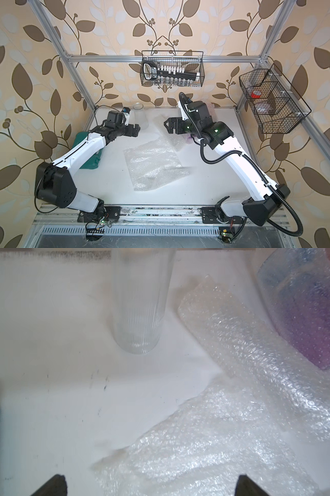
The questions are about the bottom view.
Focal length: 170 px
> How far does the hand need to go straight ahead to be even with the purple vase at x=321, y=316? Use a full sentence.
Ignoring sideways offset, the purple vase at x=321, y=316 is ahead of the fingertips along the approach axis by 27.2 cm.
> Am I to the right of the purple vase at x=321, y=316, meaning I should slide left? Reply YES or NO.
NO
